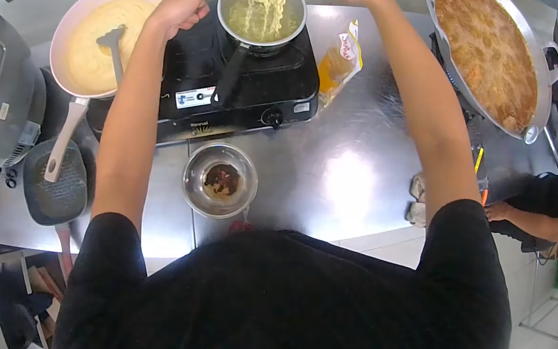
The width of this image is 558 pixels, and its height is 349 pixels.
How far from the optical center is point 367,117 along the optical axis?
842 mm

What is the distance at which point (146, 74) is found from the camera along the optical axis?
36.7 centimetres

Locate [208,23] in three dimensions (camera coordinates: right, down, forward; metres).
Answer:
(-0.173, -0.376, 0.641)

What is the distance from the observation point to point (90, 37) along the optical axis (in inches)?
21.20

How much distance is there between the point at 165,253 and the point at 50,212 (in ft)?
1.260

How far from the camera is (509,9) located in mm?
616

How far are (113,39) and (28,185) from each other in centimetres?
53.8

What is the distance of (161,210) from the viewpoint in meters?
0.715

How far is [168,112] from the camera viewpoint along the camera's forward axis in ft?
2.100

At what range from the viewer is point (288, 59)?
25.38 inches

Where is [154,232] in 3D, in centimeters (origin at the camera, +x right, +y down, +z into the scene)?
(-31.9, 15.8, 70.0)

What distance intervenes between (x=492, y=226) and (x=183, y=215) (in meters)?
1.224

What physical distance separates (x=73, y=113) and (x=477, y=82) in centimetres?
93.4

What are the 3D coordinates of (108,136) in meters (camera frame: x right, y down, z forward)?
(-0.234, -0.048, 0.350)

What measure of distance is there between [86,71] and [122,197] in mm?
422

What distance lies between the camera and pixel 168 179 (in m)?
0.733

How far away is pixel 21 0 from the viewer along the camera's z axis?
2.207ft
